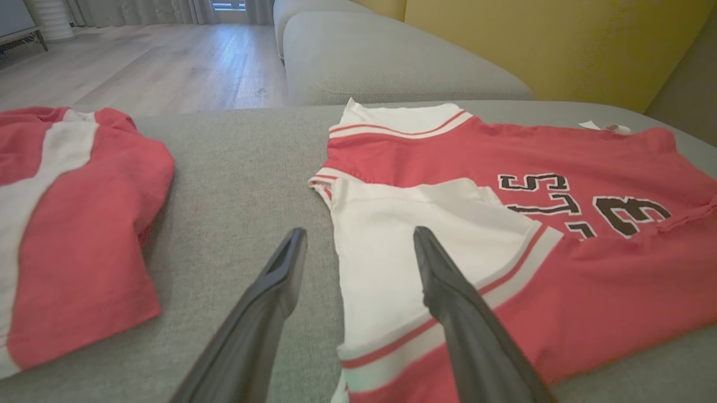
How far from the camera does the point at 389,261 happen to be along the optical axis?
157 millimetres

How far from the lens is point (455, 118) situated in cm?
29.3

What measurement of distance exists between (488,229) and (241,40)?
9.133 ft

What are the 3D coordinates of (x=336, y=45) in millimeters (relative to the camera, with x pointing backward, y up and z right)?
(-710, 443, -59)

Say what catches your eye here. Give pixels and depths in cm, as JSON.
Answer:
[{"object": "yellow panel", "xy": [560, 39], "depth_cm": 62.1}]

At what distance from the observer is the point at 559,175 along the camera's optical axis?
245 mm

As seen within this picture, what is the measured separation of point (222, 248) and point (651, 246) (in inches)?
11.47

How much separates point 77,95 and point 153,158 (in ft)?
5.571

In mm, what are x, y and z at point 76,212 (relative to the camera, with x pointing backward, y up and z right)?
(-139, 1, -150)

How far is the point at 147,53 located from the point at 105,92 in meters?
0.814

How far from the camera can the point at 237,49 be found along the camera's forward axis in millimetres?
2046

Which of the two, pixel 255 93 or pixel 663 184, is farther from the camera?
pixel 255 93

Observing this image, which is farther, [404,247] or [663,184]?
[663,184]

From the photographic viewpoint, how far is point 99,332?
4.48 inches

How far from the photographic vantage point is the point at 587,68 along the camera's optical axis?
0.594 metres

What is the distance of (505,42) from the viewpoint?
0.777 metres

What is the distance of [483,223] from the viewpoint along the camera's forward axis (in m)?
0.186

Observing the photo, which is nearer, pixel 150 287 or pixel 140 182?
pixel 150 287
